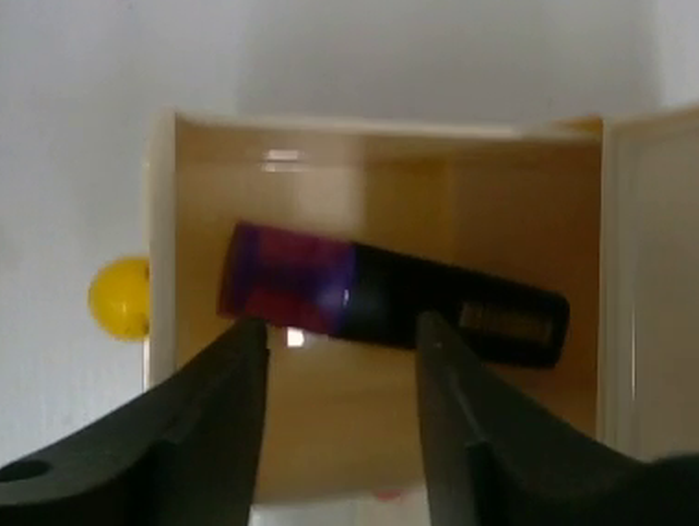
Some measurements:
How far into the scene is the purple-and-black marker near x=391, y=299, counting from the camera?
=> approximately 20.3 centimetres
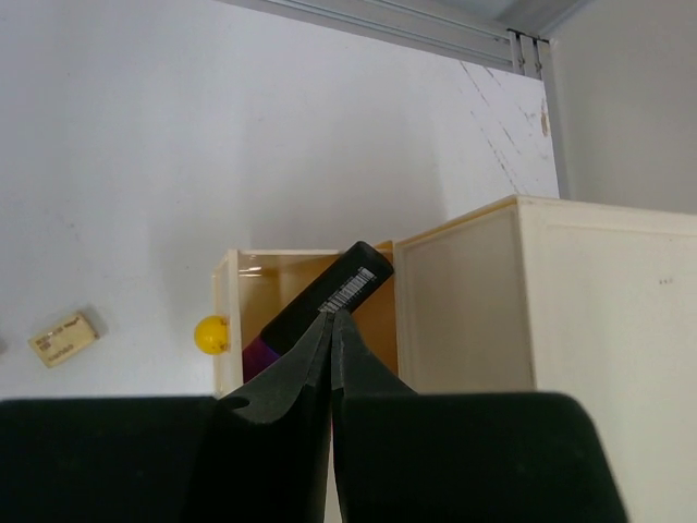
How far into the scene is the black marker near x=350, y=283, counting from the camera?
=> approximately 20.2 centimetres
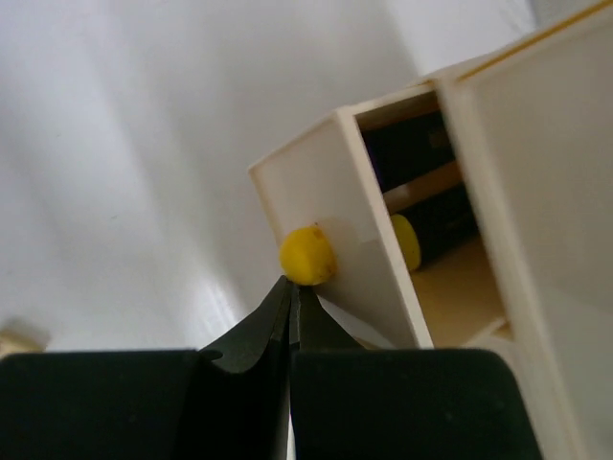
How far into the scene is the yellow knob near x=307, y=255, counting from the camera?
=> approximately 12.6 centimetres
